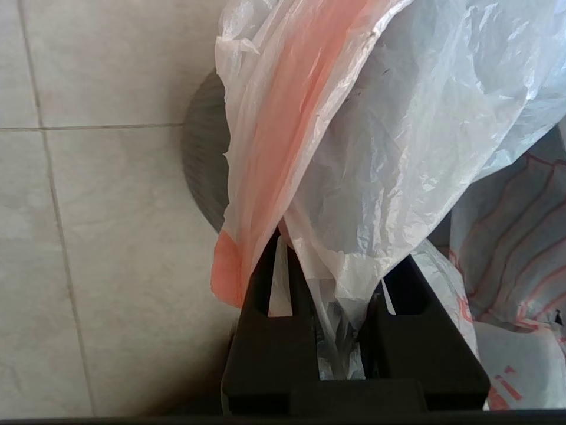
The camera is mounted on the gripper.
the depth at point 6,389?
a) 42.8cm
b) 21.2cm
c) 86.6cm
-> a
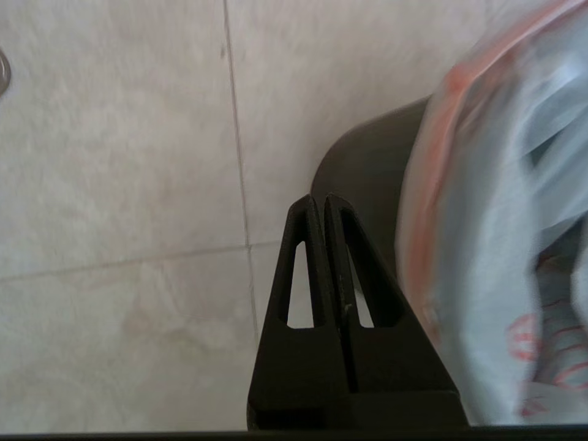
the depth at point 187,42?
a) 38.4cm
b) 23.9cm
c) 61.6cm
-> a
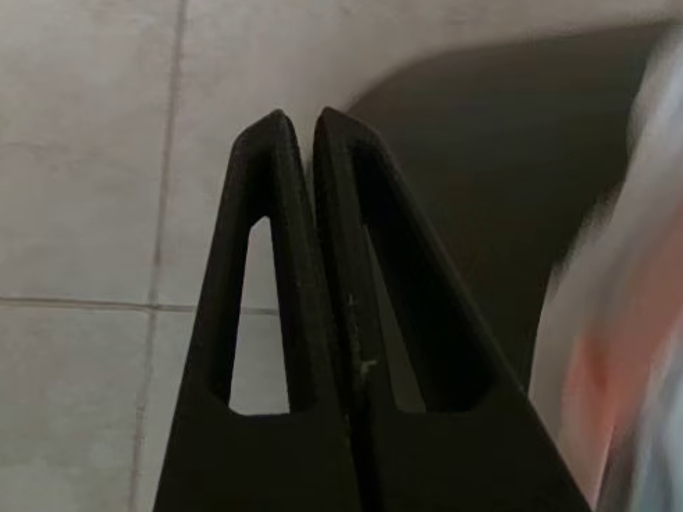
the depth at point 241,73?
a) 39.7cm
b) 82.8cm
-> a
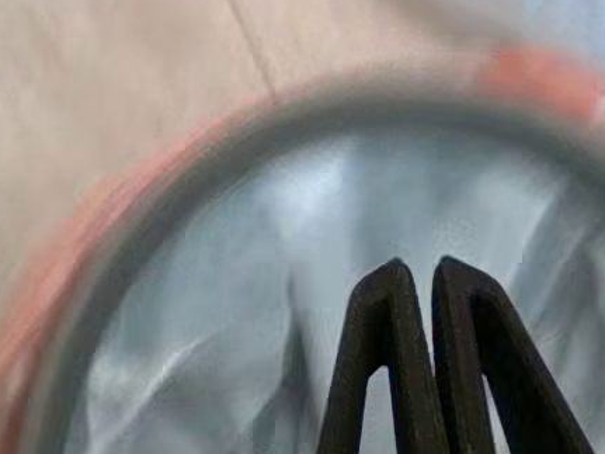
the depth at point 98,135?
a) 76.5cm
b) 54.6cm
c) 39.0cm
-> b
